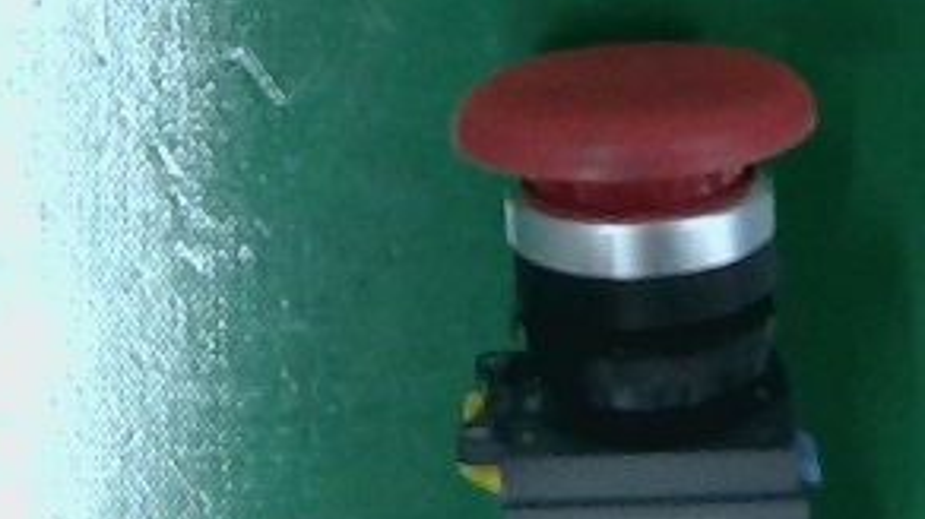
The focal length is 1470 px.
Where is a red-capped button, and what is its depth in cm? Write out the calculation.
Position in the image: (628, 128)
Edge pixels: (454, 129), (809, 129)
Apparent size = 809 - 454 = 355 px
Real size: about 3.8 cm
Distance from the camera = focal length * real size / apparent size = 1470 * 3.8 / 355 = 15.7 cm
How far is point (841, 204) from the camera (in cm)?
18.3
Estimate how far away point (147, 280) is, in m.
0.186
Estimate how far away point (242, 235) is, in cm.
18.5
